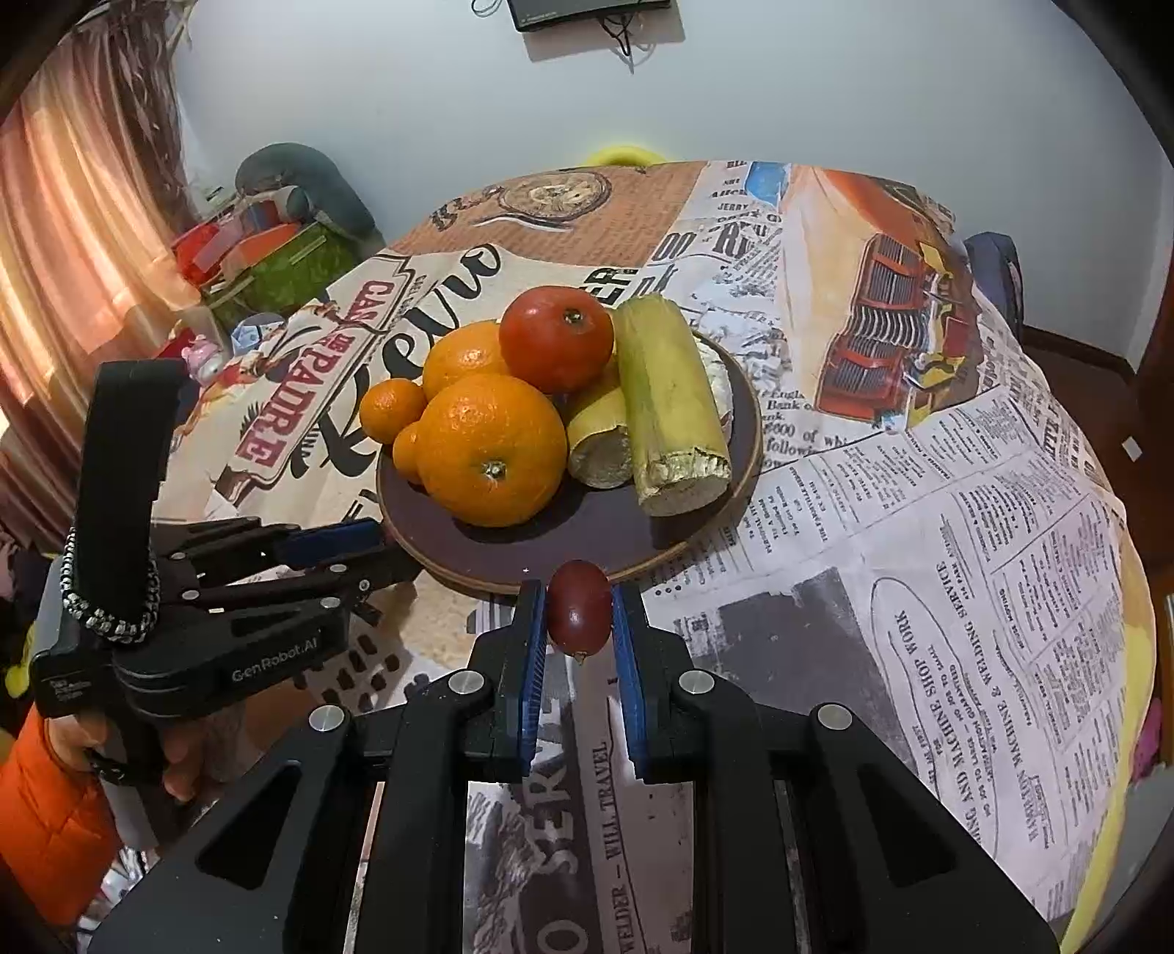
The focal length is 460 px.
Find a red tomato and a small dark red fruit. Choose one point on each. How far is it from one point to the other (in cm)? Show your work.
Red tomato: at (556, 336), depth ≈ 17.2 cm
Small dark red fruit: at (577, 594), depth ≈ 11.8 cm
Offset across the image ≈ 8.8 cm
Depth offset = 17.2 − 11.8 = 5.4 cm
Total distance = √(offset across the image² + depth offset²) = √(8.8² + 5.4²) = 10.3 cm
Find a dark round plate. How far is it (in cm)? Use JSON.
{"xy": [601, 528], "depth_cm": 19.1}
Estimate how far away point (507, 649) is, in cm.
8.8
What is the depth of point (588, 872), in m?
0.106
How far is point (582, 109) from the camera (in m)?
0.915
